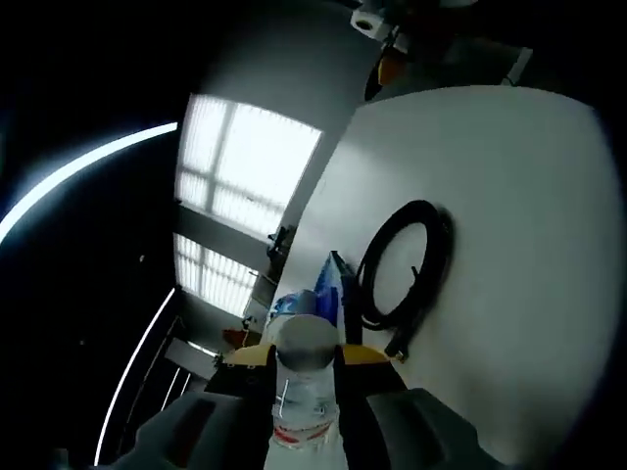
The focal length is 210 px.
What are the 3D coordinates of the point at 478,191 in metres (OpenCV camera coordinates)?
(0.140, -0.047, 0.126)

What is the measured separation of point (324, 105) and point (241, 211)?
6.652ft

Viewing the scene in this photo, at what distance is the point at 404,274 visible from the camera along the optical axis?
0.191 meters

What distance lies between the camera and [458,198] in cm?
15.0

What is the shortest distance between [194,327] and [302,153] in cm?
546.3

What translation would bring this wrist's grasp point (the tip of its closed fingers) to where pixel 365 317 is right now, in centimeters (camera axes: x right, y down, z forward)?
(5.9, 2.1, 7.5)

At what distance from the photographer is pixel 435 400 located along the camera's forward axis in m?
0.047

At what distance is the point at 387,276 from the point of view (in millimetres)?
219

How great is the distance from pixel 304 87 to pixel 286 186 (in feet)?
4.383

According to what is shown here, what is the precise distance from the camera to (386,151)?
0.385 m

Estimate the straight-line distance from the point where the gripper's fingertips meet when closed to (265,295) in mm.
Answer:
3009

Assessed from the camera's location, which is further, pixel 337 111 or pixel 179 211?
pixel 179 211

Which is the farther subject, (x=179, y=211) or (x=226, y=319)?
(x=226, y=319)

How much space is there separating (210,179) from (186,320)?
4364 millimetres

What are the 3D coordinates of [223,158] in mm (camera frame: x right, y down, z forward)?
(-1211, -1256, 2514)

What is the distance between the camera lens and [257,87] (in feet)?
5.819

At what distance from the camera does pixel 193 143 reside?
7.816 ft

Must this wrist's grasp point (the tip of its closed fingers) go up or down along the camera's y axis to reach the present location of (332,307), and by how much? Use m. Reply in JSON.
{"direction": "down", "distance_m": 0.030}

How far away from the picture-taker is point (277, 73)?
163.6 centimetres

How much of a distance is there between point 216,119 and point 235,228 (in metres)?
1.833

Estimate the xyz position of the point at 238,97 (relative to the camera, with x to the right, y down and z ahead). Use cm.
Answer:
(-85.6, -179.0, 186.8)

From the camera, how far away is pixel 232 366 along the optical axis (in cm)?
7.8

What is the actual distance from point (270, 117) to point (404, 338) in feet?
8.375

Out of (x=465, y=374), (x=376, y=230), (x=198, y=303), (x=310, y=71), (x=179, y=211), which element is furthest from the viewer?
(x=198, y=303)

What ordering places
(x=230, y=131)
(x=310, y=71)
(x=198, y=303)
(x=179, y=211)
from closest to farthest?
(x=310, y=71)
(x=230, y=131)
(x=179, y=211)
(x=198, y=303)

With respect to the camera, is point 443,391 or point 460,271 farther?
point 460,271

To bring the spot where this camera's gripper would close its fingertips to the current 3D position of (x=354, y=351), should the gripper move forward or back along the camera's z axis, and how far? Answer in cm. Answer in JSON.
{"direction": "back", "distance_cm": 2.7}
